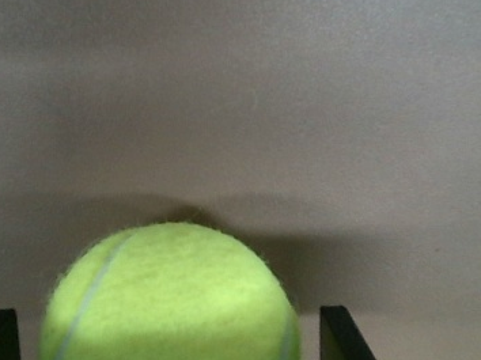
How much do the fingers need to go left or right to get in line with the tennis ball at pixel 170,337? right: 0.1 inches
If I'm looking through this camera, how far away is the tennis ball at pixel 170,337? 4.5 inches
